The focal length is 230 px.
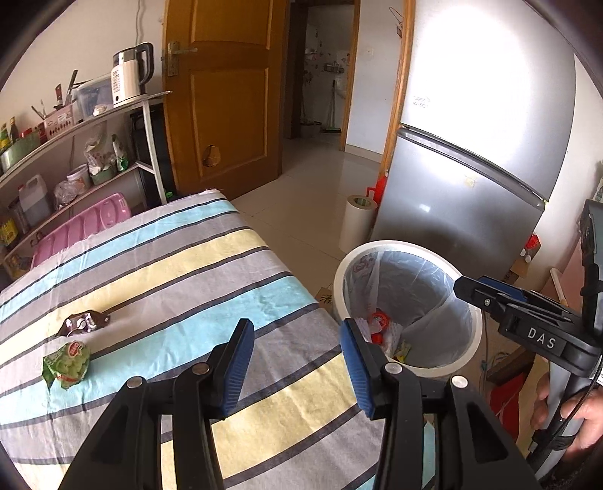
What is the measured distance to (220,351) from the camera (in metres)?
0.087

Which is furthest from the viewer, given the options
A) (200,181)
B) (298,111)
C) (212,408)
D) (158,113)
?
(298,111)

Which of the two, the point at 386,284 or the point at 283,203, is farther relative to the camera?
the point at 283,203

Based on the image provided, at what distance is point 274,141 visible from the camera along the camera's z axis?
4.606 feet

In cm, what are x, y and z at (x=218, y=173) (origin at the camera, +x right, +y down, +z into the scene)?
(-45.3, -50.7, 118.1)

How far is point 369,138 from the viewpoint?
2103 mm

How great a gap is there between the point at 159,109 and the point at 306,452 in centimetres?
129.8

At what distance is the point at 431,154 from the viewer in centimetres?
49.2

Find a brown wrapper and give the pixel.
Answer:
(83, 323)

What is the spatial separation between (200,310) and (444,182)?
632 mm

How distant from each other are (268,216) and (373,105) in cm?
170.3

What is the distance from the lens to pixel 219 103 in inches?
36.55

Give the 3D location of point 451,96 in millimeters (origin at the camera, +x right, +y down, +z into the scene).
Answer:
(381, -417, 368)

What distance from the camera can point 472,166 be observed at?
0.431 m

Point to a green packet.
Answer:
[68, 364]

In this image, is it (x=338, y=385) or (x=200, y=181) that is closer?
(x=338, y=385)

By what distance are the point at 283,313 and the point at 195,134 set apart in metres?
1.113

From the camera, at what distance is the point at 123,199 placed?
74.7 centimetres

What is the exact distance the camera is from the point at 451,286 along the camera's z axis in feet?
1.117

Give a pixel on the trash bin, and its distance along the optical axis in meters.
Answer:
(409, 247), 0.376 meters

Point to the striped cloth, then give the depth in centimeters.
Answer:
(158,271), 24.5 centimeters
